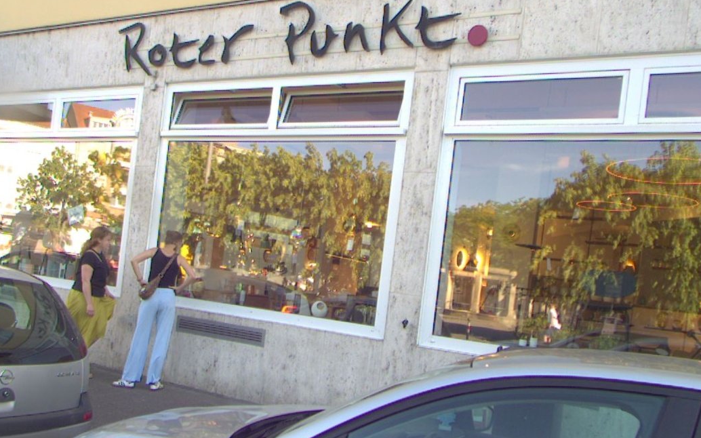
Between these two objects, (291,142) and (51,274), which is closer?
(291,142)

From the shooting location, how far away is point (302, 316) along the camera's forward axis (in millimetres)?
7071

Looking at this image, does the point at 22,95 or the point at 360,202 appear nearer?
the point at 22,95

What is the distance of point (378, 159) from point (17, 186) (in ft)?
20.9

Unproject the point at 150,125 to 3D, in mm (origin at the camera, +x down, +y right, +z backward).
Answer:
(-1100, -2481, -8268)

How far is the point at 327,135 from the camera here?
713cm

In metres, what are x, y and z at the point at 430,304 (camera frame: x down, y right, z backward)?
(0.79, 0.76, -6.45)

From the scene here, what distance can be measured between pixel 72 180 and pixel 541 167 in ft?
26.2

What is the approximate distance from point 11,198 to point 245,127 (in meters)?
4.96

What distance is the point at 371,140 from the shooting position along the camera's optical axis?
22.8 ft

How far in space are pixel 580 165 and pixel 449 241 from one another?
397 centimetres

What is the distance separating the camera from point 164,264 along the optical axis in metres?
7.28

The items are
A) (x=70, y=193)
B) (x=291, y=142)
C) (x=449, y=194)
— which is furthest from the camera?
(x=70, y=193)

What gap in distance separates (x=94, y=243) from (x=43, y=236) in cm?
262

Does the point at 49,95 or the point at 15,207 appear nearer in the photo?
the point at 49,95

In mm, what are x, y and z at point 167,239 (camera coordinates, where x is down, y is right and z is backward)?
(219, -2054, -7391)

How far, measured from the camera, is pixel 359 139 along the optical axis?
702 centimetres

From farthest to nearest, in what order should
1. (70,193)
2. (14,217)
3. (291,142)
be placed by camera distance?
(70,193)
(14,217)
(291,142)

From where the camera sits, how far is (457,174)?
6.84 meters

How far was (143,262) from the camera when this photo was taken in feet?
23.7

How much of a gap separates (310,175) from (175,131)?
8.59 m

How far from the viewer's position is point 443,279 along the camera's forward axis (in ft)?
21.4

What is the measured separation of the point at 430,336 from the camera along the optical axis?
21.0ft
